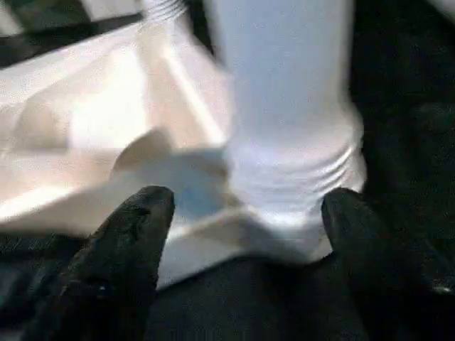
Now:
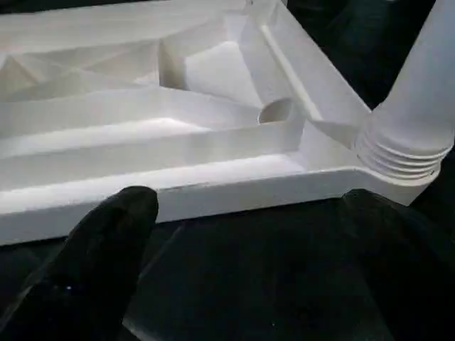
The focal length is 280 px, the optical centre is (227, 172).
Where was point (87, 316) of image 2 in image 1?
on the gripper
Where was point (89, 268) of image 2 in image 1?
on the gripper
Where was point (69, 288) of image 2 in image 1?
on the gripper
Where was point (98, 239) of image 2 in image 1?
on the gripper
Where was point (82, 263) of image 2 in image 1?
on the gripper
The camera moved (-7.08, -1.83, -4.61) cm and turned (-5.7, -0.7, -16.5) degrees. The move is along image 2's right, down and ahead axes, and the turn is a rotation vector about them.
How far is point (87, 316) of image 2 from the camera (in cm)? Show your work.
In image 1: it moves with the camera, so can't triangulate
Depth ≈ 6.3 cm
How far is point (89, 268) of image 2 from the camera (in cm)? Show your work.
In image 1: it moves with the camera, so can't triangulate
Depth ≈ 6.5 cm
